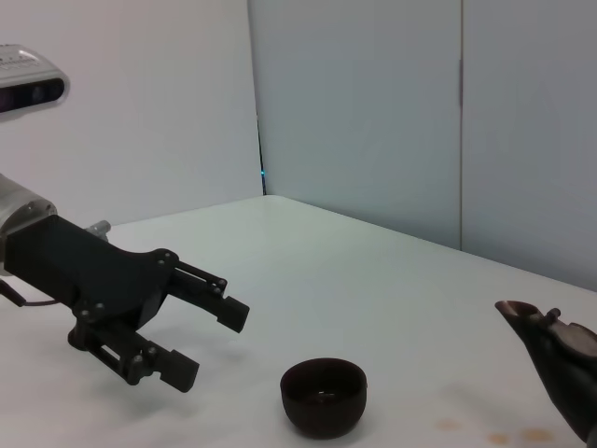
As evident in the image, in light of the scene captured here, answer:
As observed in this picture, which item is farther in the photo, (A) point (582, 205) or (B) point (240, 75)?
(B) point (240, 75)

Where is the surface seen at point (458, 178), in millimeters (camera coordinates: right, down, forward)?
(171, -52, 631)

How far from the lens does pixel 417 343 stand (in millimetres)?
429

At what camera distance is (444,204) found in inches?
25.86

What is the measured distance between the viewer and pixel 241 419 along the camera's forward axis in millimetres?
350

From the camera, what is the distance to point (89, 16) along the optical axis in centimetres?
72.9

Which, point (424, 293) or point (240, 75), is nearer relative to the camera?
point (424, 293)

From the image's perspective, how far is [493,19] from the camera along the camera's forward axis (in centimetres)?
55.1

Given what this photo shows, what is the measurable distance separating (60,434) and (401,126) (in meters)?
0.491

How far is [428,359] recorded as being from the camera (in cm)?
40.4

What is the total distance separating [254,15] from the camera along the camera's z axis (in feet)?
2.805

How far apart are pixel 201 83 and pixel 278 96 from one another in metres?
0.116

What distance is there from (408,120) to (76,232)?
435 mm

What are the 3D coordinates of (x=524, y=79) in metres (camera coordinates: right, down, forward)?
(0.208, -0.138, 0.540)

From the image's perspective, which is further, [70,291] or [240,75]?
[240,75]

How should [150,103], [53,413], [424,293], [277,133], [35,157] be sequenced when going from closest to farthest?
[53,413] < [424,293] < [35,157] < [150,103] < [277,133]

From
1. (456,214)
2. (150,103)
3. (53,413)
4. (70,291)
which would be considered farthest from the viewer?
(150,103)

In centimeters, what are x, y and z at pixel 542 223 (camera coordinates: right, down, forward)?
(23.4, -0.2, 56.0)

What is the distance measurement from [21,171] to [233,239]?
28.2cm

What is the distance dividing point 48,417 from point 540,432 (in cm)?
30.0

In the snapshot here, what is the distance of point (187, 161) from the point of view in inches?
33.37

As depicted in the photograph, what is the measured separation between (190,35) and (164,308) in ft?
1.496

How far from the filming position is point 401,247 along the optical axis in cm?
63.9
